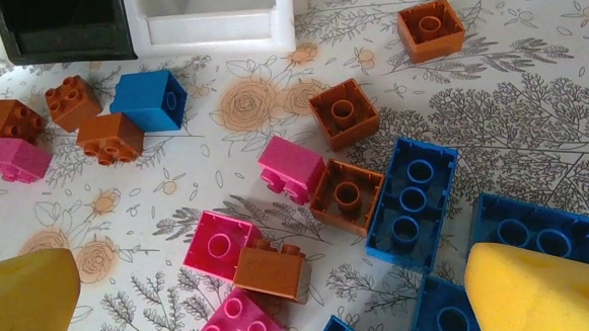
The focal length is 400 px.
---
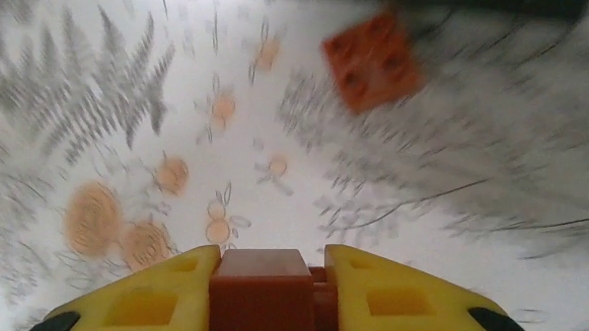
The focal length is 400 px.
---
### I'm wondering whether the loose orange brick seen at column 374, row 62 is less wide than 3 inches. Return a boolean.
True

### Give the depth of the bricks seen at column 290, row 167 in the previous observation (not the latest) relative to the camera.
Approx. 8.5 inches.

